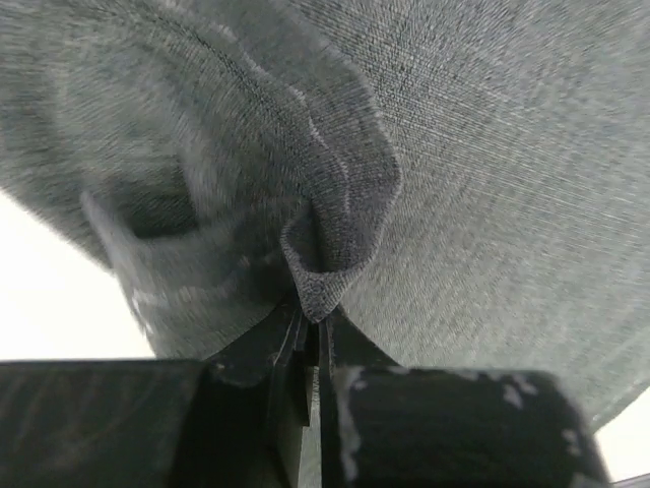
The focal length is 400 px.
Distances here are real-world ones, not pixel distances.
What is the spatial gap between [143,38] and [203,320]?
0.084 meters

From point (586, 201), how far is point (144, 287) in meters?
0.178

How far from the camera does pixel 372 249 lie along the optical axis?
13.7 cm

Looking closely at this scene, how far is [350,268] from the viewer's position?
130 millimetres

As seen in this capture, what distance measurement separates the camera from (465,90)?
0.411 ft

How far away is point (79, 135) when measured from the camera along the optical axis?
0.330 feet

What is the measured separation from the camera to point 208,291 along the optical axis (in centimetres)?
12.8

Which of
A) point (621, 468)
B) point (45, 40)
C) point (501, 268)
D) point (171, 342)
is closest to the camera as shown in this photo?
point (45, 40)

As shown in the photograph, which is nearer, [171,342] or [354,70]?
[354,70]

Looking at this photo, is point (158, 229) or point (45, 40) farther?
point (158, 229)

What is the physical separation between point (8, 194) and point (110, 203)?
24 millimetres

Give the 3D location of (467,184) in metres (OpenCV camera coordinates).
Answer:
(0.051, -0.023, 0.146)

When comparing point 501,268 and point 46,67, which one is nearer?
point 46,67

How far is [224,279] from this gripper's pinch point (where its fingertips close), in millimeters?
36

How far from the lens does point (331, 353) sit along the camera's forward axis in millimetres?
84

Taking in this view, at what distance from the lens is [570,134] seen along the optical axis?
147 millimetres

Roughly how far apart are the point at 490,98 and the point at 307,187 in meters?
0.067

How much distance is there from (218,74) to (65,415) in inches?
3.55

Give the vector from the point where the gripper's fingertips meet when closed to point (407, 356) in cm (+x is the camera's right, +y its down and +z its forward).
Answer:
(4.3, 3.7, 4.7)

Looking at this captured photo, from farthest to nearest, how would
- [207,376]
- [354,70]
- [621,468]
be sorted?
1. [621,468]
2. [354,70]
3. [207,376]

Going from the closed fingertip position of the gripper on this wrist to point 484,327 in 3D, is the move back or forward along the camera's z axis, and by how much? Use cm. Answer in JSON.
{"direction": "forward", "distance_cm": 5.2}

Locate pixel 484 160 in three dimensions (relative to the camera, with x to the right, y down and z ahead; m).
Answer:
(0.056, -0.032, 0.142)

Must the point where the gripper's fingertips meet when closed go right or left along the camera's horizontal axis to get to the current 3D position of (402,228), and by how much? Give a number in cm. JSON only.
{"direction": "right", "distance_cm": 3.2}

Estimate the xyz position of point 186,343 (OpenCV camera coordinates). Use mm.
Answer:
(-49, 32, 135)

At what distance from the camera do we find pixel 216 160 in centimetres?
11.3

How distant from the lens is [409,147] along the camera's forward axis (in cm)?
13.1

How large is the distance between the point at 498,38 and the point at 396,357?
0.140 metres
